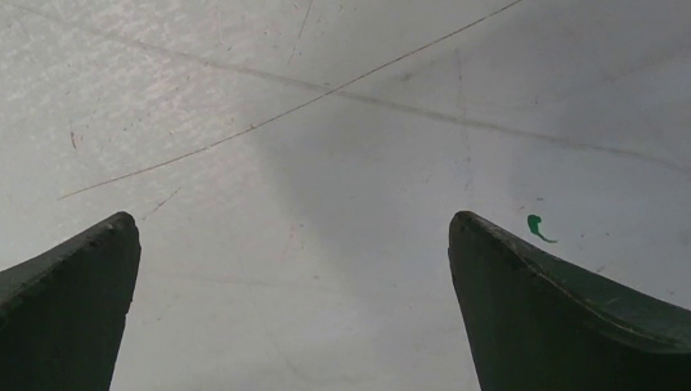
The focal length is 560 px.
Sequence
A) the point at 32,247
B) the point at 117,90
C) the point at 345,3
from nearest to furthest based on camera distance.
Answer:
the point at 345,3, the point at 117,90, the point at 32,247

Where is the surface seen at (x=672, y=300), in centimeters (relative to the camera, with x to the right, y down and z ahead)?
(10.4, 3.3, 19.0)

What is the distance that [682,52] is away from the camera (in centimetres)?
15.6

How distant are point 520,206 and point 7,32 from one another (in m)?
0.180

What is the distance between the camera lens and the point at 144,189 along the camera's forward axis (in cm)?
19.5

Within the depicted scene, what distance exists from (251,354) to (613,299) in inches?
6.31

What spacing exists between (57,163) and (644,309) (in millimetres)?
187

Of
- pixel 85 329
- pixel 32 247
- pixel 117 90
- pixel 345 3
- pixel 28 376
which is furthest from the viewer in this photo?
pixel 32 247

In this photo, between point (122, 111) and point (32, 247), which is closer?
point (122, 111)

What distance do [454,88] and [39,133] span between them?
5.73 inches

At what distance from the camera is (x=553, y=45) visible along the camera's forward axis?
0.520 feet

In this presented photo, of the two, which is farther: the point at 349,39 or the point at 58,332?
the point at 349,39

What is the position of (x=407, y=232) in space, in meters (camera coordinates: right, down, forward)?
(0.020, 0.012, 0.190)

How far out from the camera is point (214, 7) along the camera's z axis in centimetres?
16.4

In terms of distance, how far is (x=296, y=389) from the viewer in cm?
22.8

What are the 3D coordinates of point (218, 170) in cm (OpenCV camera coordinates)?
(-4.4, -0.9, 18.8)

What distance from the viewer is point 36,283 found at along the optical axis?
0.300 feet

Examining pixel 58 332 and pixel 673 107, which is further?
pixel 673 107

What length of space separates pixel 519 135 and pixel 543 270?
7.6 cm

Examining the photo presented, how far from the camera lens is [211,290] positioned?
21.1 cm

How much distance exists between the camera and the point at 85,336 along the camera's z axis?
4.31 inches

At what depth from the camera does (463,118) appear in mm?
171

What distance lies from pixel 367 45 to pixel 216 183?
0.071 m
